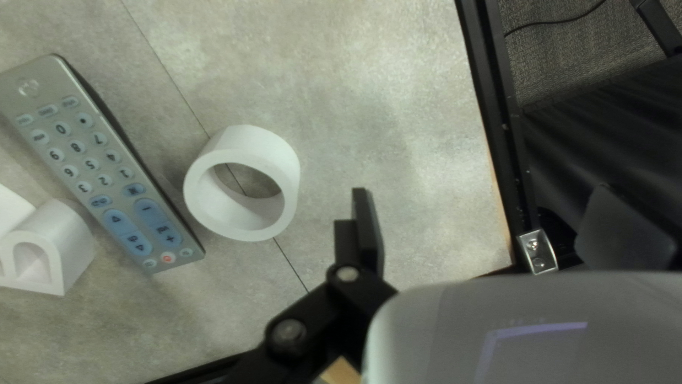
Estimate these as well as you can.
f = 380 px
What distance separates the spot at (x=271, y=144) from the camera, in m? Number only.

0.233

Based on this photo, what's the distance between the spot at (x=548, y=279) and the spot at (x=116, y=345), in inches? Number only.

14.7

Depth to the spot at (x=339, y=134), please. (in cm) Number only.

24.9

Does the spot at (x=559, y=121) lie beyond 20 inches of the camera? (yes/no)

Yes.

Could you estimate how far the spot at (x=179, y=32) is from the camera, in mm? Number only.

216

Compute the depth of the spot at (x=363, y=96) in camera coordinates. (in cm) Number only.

23.7

